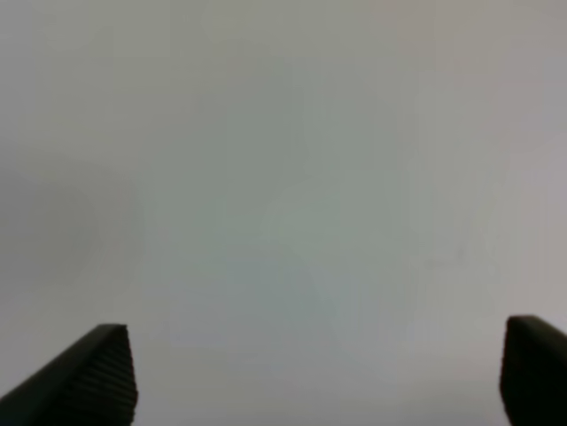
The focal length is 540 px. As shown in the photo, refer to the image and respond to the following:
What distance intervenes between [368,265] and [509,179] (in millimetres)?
129

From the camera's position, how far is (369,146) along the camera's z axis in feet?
1.426

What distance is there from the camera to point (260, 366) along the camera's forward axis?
401 millimetres

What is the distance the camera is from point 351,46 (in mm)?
455

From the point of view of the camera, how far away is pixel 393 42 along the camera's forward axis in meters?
0.454

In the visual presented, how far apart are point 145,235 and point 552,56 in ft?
1.178

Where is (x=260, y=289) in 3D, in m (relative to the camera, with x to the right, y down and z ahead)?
(-0.017, 0.061, 0.414)

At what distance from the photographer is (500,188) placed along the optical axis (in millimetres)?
421

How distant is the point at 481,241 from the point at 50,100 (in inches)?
14.54

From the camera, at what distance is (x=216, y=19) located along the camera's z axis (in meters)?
0.468

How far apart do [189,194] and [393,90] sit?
7.38 inches

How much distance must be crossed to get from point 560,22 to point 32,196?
1.497 feet

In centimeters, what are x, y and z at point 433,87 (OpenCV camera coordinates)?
(12.3, -10.0, 44.3)

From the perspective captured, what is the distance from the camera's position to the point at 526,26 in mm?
450

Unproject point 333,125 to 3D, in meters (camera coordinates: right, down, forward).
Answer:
(0.041, -0.069, 0.440)

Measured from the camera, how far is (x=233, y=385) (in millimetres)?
399

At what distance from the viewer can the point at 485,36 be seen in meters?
0.450

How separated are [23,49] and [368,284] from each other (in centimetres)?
35.7
